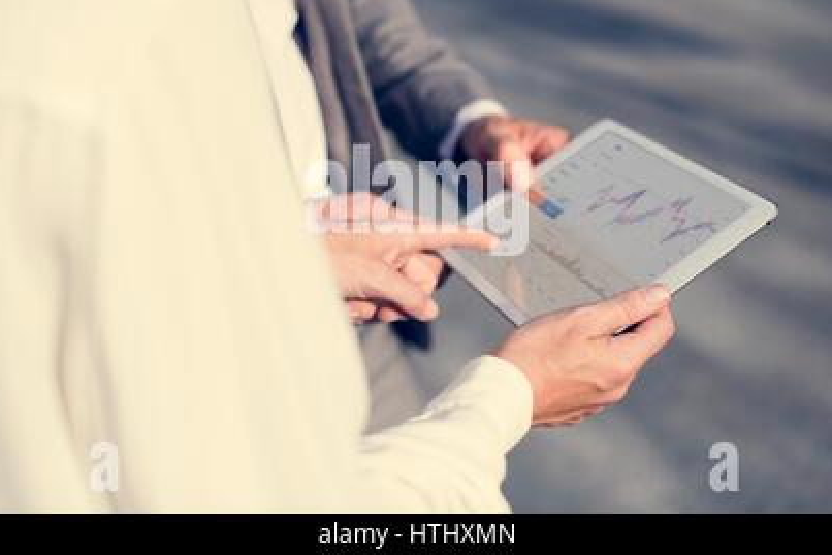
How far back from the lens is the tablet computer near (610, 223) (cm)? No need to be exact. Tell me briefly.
It's about 119 centimeters away.
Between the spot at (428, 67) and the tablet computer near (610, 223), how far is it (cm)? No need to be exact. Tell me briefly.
29 centimeters or so.
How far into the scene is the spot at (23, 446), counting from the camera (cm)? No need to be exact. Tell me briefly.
I'd estimate 79 centimeters.
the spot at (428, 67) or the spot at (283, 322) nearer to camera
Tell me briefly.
The spot at (283, 322) is nearer the lens.
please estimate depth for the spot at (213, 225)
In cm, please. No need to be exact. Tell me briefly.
Roughly 77 centimeters from the viewpoint.
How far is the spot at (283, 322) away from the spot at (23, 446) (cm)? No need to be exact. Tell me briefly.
approx 15 centimeters
